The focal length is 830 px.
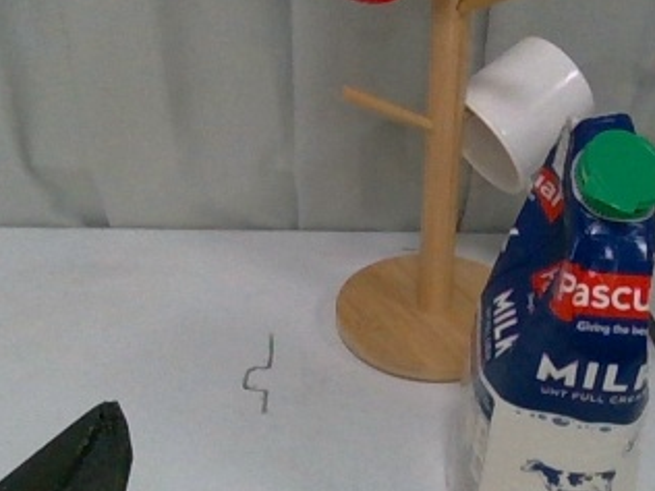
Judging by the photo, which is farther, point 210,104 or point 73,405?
point 210,104

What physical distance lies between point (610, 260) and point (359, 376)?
0.804 feet

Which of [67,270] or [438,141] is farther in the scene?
[67,270]

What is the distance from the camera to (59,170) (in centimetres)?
61.1

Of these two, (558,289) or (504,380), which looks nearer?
(558,289)

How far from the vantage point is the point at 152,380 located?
49.9 centimetres

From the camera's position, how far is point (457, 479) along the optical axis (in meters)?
0.410

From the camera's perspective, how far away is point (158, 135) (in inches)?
22.98

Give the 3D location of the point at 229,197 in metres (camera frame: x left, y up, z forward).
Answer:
(0.072, 0.035, 0.620)

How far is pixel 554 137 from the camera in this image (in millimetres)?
473

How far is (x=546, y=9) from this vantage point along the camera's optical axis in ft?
1.675

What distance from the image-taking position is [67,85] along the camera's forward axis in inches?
22.24

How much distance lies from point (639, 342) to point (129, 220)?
1.454 feet

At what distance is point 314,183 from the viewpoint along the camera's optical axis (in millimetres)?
602

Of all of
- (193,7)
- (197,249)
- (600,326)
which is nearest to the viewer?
(600,326)

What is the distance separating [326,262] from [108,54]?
20.5 cm

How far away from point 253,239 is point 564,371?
1.200ft

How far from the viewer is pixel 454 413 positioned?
468 mm

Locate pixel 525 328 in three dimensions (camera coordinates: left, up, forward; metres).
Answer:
(-0.075, -0.031, 0.311)

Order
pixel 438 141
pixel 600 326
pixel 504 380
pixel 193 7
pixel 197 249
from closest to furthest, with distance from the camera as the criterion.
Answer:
pixel 600 326 → pixel 504 380 → pixel 438 141 → pixel 193 7 → pixel 197 249

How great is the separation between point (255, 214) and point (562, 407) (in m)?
0.358

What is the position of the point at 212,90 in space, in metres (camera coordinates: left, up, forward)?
(0.077, 0.104, 0.559)

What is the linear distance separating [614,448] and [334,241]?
13.17 inches
